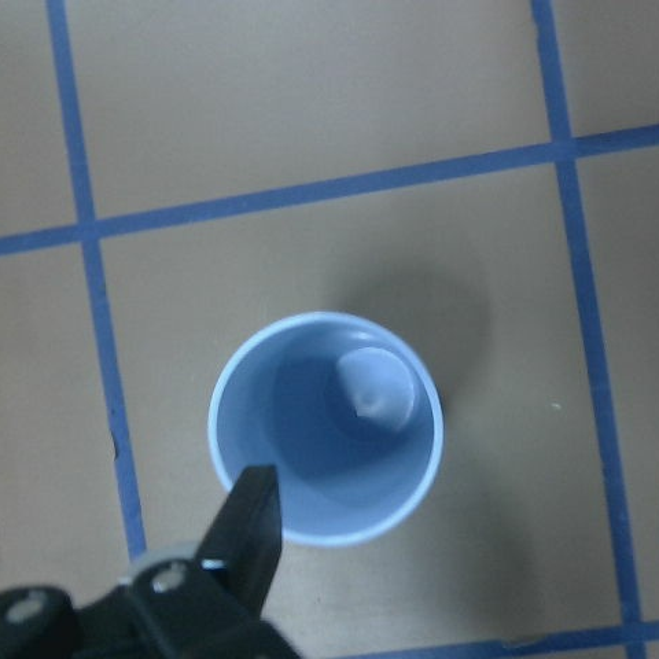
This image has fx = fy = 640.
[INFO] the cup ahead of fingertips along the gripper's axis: 0.149 m
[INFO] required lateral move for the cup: left
